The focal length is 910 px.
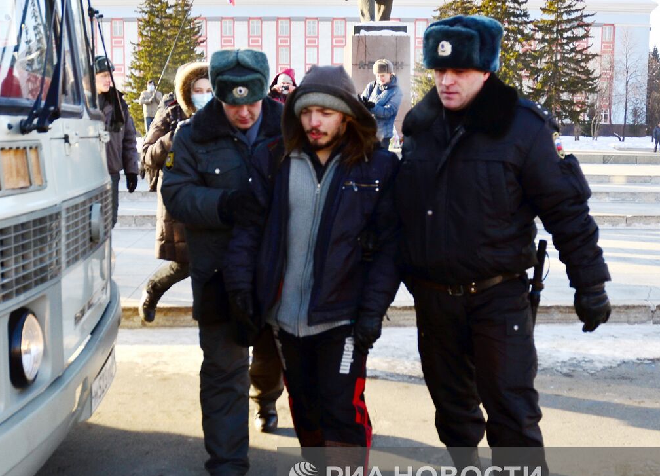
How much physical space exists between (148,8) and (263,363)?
5931 cm

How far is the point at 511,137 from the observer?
330 centimetres

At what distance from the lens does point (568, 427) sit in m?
4.84

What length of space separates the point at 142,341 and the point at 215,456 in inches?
105

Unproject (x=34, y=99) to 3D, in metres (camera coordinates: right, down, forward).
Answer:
(-1.01, -0.47, 3.08)

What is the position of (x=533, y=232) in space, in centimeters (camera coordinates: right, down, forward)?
(77, -2, 349)

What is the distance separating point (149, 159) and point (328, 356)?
2658 millimetres

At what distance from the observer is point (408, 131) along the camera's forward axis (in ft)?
11.7

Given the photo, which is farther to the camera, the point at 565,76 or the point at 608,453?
the point at 565,76

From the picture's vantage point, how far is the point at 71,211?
3.33 metres

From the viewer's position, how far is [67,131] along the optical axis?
3.41 metres

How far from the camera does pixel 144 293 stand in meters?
6.38

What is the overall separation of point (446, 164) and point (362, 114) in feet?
1.19

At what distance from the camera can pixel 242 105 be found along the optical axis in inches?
150

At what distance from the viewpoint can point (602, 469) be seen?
14.1 ft

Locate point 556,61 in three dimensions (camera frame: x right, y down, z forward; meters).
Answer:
(14.06, -10.93, 57.98)

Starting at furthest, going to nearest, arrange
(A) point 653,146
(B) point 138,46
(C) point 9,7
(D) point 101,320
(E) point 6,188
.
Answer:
(B) point 138,46 > (A) point 653,146 > (D) point 101,320 > (C) point 9,7 > (E) point 6,188

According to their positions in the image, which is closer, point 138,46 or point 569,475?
point 569,475

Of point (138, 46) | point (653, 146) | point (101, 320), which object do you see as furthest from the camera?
point (138, 46)

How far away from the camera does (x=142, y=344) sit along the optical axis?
6.37 metres

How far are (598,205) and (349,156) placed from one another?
45.3 ft

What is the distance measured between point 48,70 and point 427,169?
1.43 m

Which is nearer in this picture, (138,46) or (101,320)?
(101,320)
